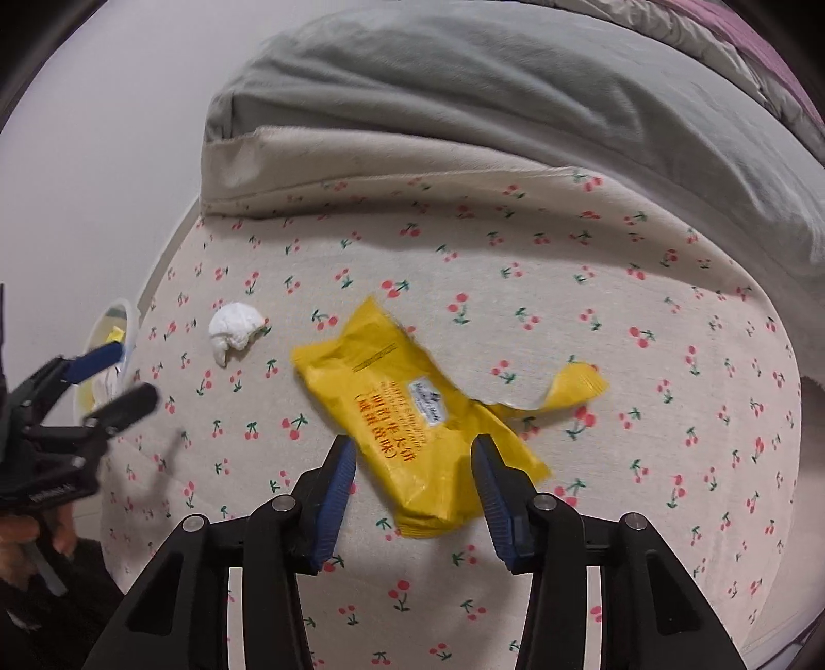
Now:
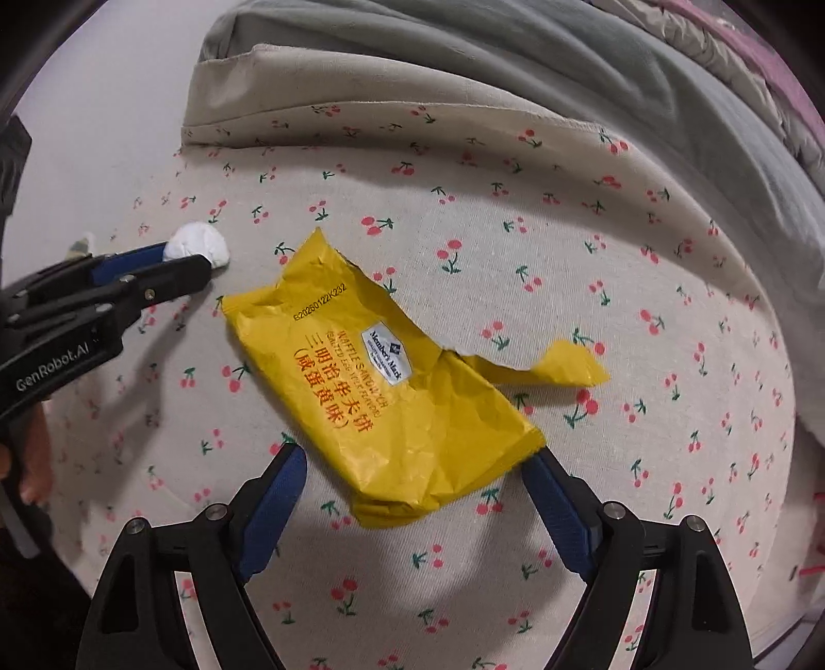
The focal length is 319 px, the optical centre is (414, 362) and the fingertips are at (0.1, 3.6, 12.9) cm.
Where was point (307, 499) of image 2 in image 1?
[365, 518]
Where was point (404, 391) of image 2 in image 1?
[441, 431]
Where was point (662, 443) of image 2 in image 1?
[659, 442]
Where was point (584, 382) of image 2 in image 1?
[582, 400]
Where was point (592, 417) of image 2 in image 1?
[591, 429]
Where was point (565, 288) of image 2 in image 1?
[560, 321]
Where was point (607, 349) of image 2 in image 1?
[600, 369]
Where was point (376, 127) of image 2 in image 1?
[380, 194]
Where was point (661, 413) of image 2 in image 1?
[655, 416]
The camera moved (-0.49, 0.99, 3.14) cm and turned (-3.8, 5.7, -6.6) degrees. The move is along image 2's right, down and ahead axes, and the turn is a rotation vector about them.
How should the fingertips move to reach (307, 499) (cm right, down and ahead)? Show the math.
In image 1: (365, 518)
Lens distortion: too large to triangulate
Depth by eye ≈ 11.3 cm
Right of the camera ≈ -4.2 cm
Down from the camera ≈ 5.4 cm
From the fingertips = (right, down, depth) - fingertips = (-4.2, 5.4, 11.3) - (0.1, 3.6, 12.9) = (-4.3, 1.8, -1.6) cm
Is that point where the fingertips would close? maybe
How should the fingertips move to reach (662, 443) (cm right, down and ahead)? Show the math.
In image 1: (659, 442)
Lens distortion: significant, but it mostly cancels in the depth
With the camera's turn undone = (659, 442) rotated by (3.8, -5.7, 6.6) degrees = (600, 439)
Parallax in x = 600 - 662 = -62 px
Pixels from centre = 600 - 414 = 186 px
Depth = (focal length * move right - pixels from centre * move ahead) / parallax = (319 * (-0.49) - 186 * 3.14) / (-62) = (-156.31 - 584.04) / (-62) = -740.35 / (-62) = 11.9 cm
Right of the camera ≈ 12.3 cm
Down from the camera ≈ 4.0 cm
From the fingertips = (right, down, depth) - fingertips = (12.3, 4.0, 11.9) - (0.1, 3.6, 12.9) = (12.2, 0.4, -1.0) cm
Is that point where the fingertips would close? no
